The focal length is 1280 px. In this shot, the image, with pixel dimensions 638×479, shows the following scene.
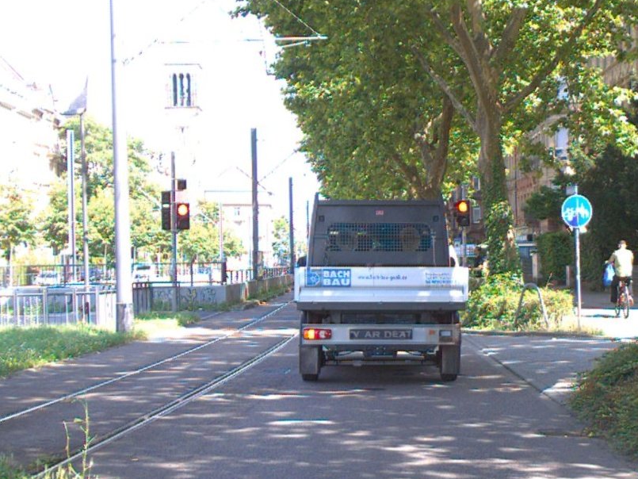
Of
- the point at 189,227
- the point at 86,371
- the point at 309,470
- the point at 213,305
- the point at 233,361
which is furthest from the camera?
the point at 213,305

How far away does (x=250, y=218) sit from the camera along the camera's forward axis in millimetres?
56013

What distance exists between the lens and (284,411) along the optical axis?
43.1 ft

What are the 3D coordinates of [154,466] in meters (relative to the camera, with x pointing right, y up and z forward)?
(-1.23, -1.62, 9.68)

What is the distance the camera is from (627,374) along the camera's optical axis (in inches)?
453

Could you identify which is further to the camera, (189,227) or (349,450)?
(189,227)

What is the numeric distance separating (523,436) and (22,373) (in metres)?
9.15

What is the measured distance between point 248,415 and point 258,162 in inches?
1737

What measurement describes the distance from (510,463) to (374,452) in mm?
1160

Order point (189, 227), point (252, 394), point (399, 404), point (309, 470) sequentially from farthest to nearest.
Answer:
point (189, 227)
point (252, 394)
point (399, 404)
point (309, 470)

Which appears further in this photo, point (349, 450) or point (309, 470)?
point (349, 450)

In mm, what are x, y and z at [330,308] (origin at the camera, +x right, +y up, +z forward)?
(141, -774, 15017)

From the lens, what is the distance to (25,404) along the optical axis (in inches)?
557

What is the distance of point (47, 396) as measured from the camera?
15163mm

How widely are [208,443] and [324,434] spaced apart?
106 centimetres

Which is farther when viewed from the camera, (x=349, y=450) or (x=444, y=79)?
(x=444, y=79)

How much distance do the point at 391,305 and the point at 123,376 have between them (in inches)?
180

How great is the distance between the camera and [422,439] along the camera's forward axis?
10.9m

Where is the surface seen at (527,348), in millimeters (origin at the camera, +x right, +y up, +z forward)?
(3490, -1732, 21198)

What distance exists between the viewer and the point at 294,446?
10.5 meters

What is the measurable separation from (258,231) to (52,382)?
130ft

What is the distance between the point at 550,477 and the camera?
28.8ft

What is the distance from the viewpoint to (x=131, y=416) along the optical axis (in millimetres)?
12745
